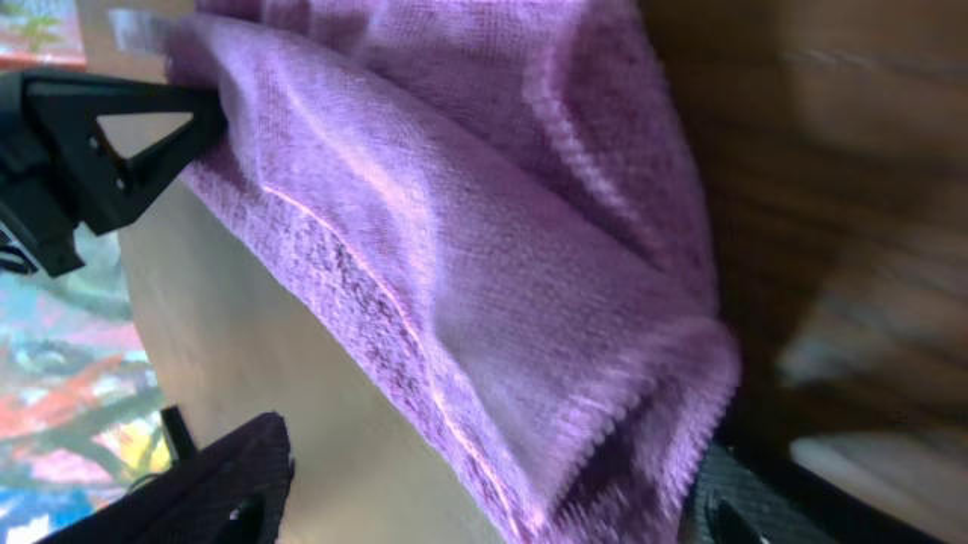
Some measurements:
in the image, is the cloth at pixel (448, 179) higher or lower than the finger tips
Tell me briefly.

In the image, the cloth at pixel (448, 179) appears higher than the finger tips.

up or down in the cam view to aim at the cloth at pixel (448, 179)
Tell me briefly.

Up, toward the cloth.

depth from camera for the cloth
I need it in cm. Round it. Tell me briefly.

It's roughly 10 cm from the lens.

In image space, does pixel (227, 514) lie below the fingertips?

Yes.

